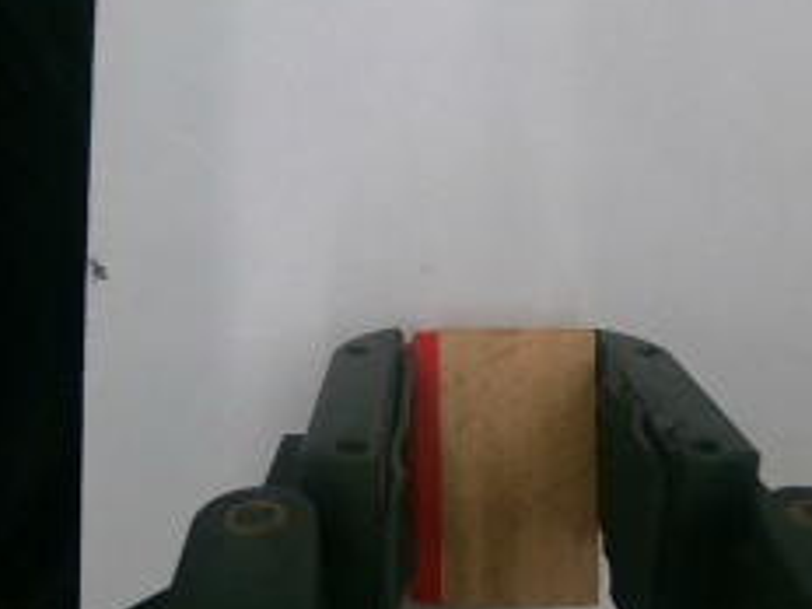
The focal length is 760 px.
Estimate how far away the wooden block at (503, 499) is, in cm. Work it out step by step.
Actual size ≈ 3.0 cm
Edges: (500, 334), (506, 604)
Apparent size = sqrt((506 - 500)^2 + (604 - 334)^2) = 270 px
Distance = focal length * actual size / apparent size = 760 * 3.0 / 270 = 8.4 cm
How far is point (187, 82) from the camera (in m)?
0.11
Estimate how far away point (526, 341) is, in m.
0.08
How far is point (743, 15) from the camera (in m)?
0.12
